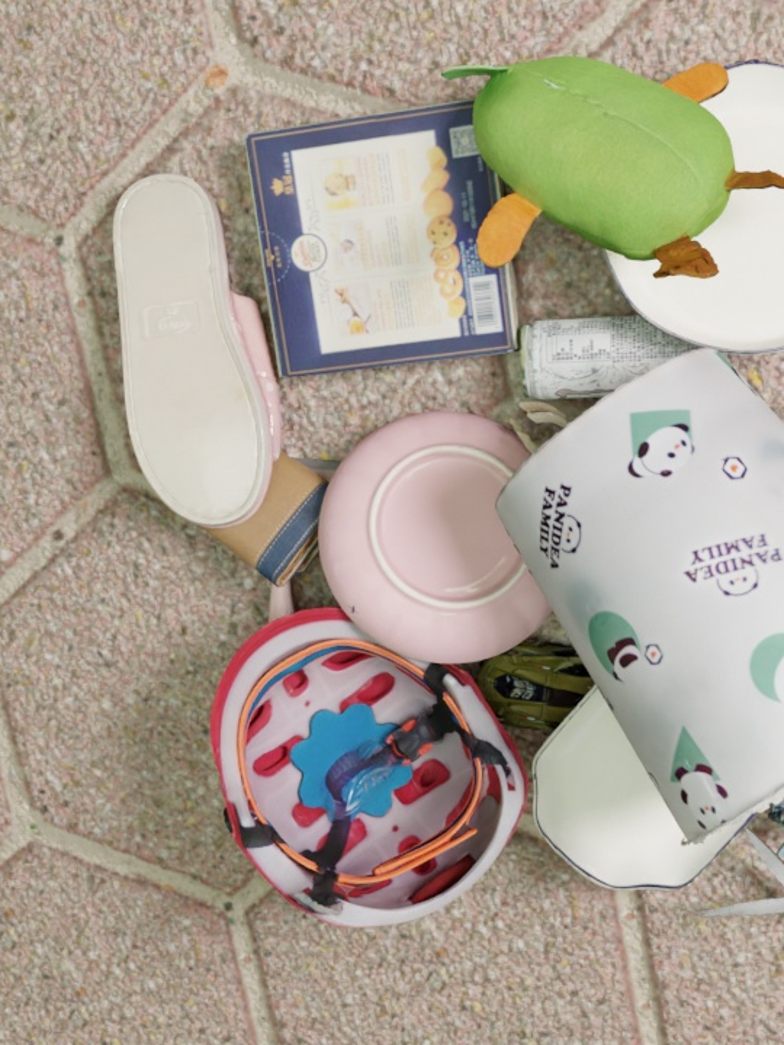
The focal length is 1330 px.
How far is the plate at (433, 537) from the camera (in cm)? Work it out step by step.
Endpoints: (433, 412), (433, 662)
Physical size ≈ 18.4 cm
Size in pixels = 662 − 412 = 250 px
Distance = focal length × physical size / size in pixels = 1330 × 18.4 / 250 = 97.9 cm
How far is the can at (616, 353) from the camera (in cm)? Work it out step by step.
Endpoints: (521, 358), (693, 347)
Physical size ≈ 12.4 cm
Size in pixels = √((693 − 521)² + (358 − 347)²) = 172 px
Distance = focal length × physical size / size in pixels = 1330 × 12.4 / 172 = 95.9 cm
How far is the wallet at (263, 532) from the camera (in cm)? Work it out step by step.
Endpoints: (318, 472), (246, 563)
Physical size ≈ 8.9 cm
Size in pixels = √((318 − 246)² + (563 − 472)²) = 116 px
Distance = focal length × physical size / size in pixels = 1330 × 8.9 / 116 = 102.0 cm
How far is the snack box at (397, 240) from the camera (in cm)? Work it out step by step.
Endpoints: (361, 117), (396, 364)
Physical size ≈ 18.4 cm
Size in pixels = √((396 − 361)² + (364 − 117)²) = 249 px
Distance = focal length × physical size / size in pixels = 1330 × 18.4 / 249 = 98.3 cm
